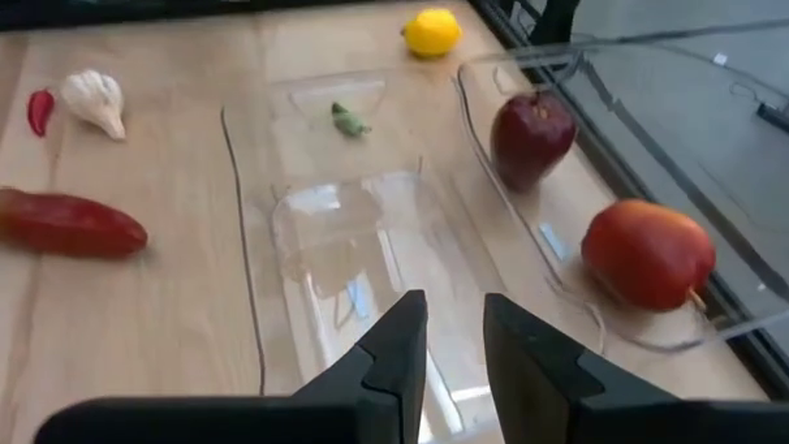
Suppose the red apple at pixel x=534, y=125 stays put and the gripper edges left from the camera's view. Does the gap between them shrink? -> No.
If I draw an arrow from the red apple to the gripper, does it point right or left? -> Left.
